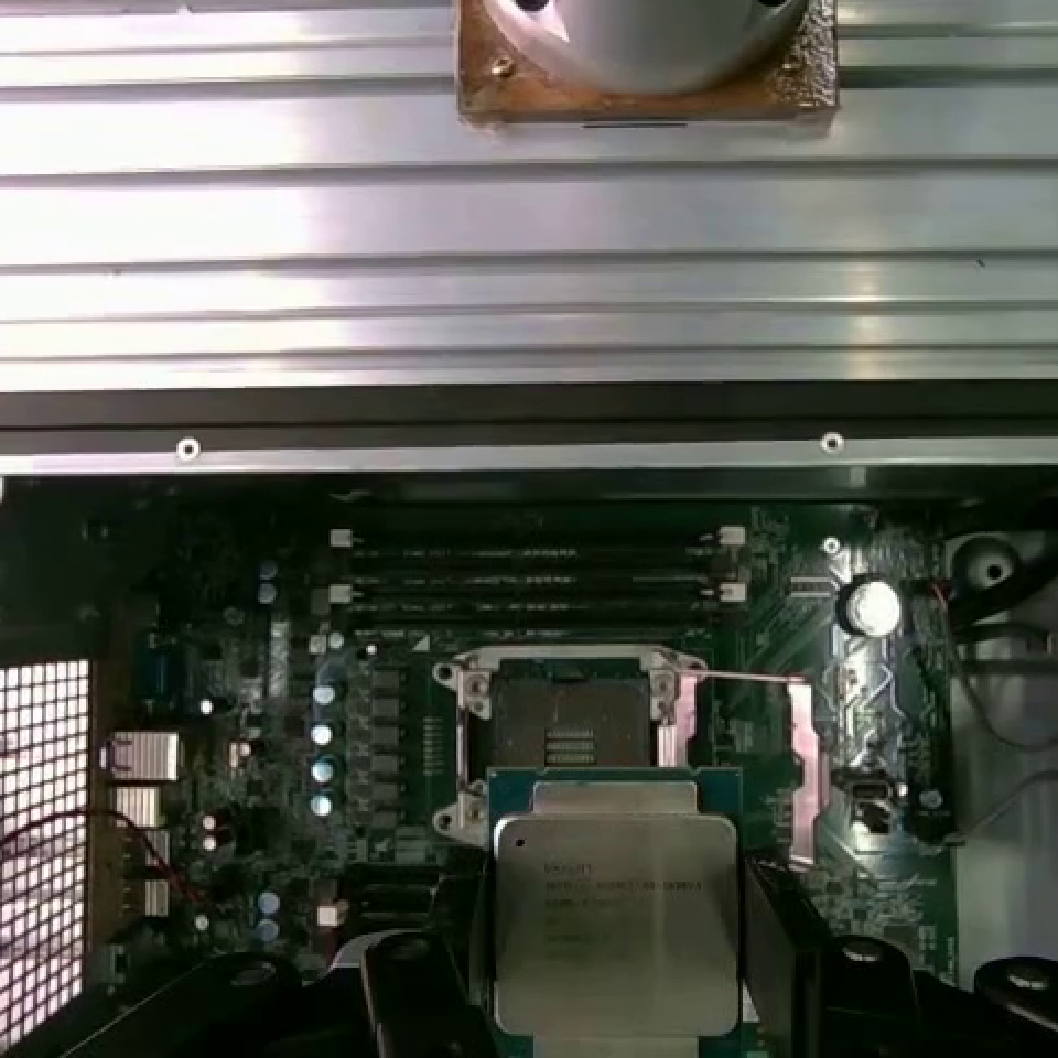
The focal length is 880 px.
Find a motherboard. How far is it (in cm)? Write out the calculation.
Pixel: (349, 660)
Edges: (115, 735), (949, 738)
Size in the image = sqrt((949 - 115)^2 + (738 - 735)^2) = 834 px
Physical size ≈ 30.2 cm
Distance from the camera = focal length * physical size / size in the image = 880 * 30.2 / 834 = 31.9 cm
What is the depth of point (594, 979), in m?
0.14
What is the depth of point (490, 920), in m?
0.14
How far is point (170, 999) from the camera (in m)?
0.10
